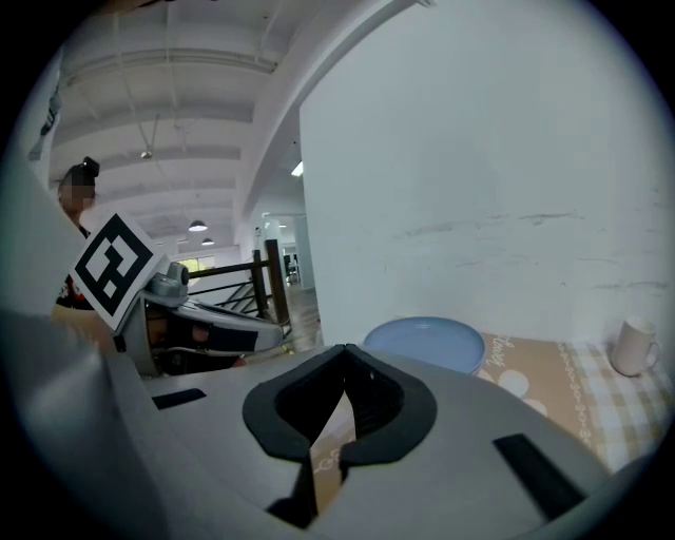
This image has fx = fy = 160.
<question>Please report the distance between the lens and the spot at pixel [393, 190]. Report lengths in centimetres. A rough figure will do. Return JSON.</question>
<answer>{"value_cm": 48}</answer>
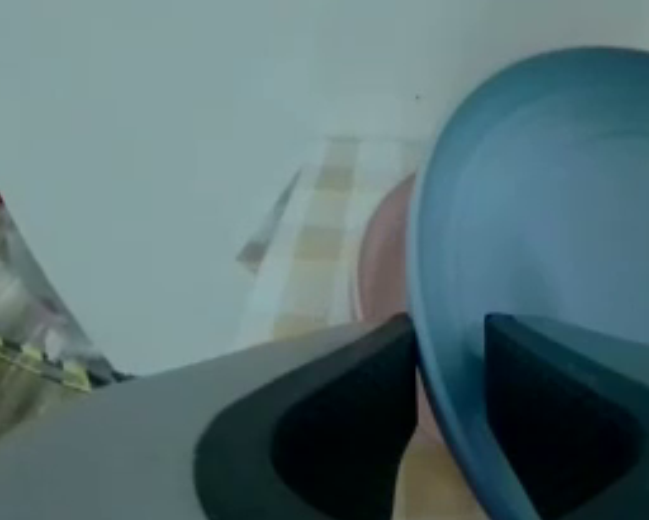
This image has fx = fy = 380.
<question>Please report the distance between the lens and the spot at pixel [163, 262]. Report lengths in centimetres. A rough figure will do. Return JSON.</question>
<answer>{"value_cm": 57}</answer>
